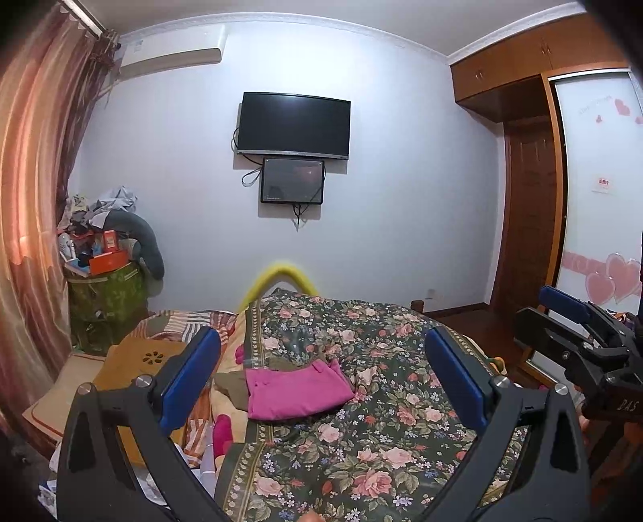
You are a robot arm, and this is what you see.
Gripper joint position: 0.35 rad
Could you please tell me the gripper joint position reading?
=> 0.35 rad
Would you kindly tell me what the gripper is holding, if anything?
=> It doesn't appear to hold anything.
Say whether the floral bedspread seen at [402, 434] is located less than 70 cm from the camera that shot this. Answer yes or no.
=> yes
how far away is the pink pants seen at [295, 392] from the floral bedspread seen at [402, 434]
I need it in cm.
=> 26.9 cm
At what distance from the camera does the pink pants seen at [295, 392] appear in cm?
=> 52.9 cm
Find the depth of the point at [514, 234]. I need it in cm.
=> 190.2 cm
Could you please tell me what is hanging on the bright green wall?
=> The wall is white, not green; screens hang there.
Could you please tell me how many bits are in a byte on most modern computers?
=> Eight bits
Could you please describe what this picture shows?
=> Black and blue gripper arms are in view in a bedroom with a floral-covered bed, a wall-mounted screen, long curtains and a sliding door decorated with hearts.
